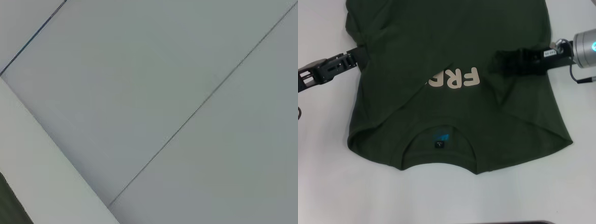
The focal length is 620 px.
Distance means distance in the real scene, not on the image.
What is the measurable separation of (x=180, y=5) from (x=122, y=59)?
142mm

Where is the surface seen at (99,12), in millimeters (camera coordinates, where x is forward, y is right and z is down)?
(1173, -94, -188)

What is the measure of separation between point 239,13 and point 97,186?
38.5 centimetres

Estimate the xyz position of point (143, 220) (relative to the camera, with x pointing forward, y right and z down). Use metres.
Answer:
(1.022, -0.008, 0.180)

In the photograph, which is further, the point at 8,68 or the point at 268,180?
the point at 8,68

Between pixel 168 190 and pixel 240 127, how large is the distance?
0.513ft

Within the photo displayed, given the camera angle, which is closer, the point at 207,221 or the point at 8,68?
the point at 207,221

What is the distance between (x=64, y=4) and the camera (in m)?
1.208

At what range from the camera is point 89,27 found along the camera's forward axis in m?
1.174

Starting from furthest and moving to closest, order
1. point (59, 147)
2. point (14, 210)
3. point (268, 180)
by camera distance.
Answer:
point (59, 147) > point (268, 180) > point (14, 210)

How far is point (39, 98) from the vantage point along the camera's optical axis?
3.872 ft

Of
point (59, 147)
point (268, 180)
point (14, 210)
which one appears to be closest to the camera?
point (14, 210)

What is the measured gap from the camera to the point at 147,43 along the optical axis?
1.115 meters

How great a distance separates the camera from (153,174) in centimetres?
104.1

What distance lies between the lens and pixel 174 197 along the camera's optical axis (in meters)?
1.013

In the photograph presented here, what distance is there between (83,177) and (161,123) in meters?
0.170

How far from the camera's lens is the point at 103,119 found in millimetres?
1112

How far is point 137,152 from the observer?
106.5 centimetres

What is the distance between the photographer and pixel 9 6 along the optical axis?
1145 millimetres

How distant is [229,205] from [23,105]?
17.56 inches

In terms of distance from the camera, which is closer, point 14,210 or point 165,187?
point 14,210

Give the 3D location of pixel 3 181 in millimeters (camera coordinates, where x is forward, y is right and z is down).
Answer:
(746, -176, 84)

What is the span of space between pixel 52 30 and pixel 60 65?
3.01 inches
